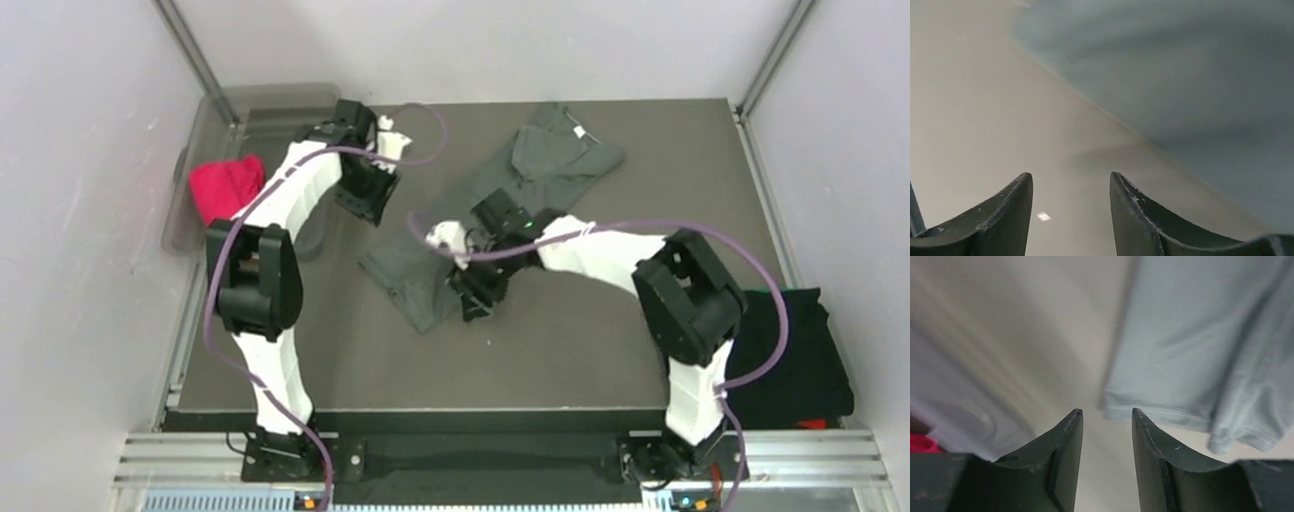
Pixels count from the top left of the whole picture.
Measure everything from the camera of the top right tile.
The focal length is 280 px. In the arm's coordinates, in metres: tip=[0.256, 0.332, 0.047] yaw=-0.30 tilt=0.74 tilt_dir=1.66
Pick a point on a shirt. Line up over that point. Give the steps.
Shirt: pixel (1193, 74)
Going straight down, the gripper lands at: (1088, 163)
Offset right in the picture: about 0.057 m
Offset up in the picture: about 0.055 m
Picture right, in the arm's axes = (cos(yaw), sin(yaw)) = (cos(-0.30), sin(-0.30)) = (0.955, -0.296)
Picture up, in the arm's axes = (-sin(yaw), cos(yaw)) = (0.296, 0.955)
Move = offset right * picture right + offset up * picture up = 0.057 * (0.955, -0.296) + 0.055 * (0.296, 0.955) = (0.071, 0.036) m
Target = tip + move = (0.256, 0.332) + (0.071, 0.036) = (0.327, 0.368) m
Length of the move = sqrt(0.071^2 + 0.036^2) = 0.080 m
Lined up to begin with (within 0.02 m)? 0.080 >= 0.02, so no
